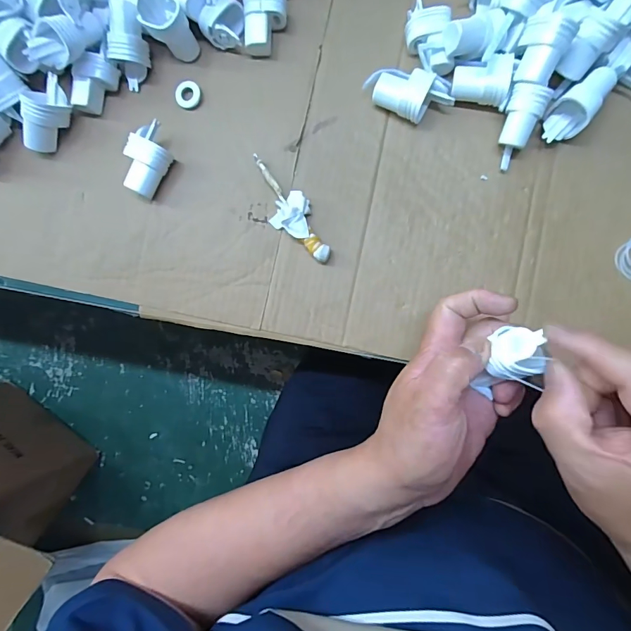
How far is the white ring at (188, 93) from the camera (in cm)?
35.7
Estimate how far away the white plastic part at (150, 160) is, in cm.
34.7
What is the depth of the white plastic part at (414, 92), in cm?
33.4
